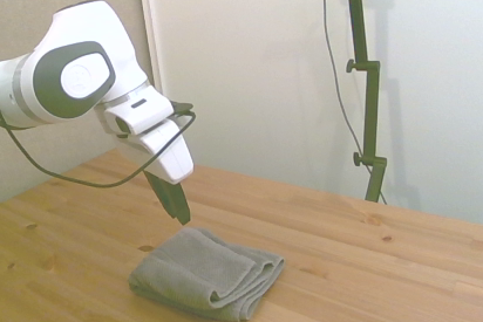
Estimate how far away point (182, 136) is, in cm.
59.7
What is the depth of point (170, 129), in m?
0.59
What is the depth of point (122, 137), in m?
0.65
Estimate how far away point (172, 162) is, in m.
0.59
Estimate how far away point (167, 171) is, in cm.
59.0
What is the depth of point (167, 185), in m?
0.67
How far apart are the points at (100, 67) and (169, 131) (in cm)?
11.9
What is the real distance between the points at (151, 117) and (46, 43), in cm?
15.6
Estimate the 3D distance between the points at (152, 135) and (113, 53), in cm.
11.8
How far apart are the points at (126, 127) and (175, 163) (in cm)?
7.9
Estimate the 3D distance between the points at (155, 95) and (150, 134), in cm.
5.9
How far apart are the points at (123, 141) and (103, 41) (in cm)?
18.1
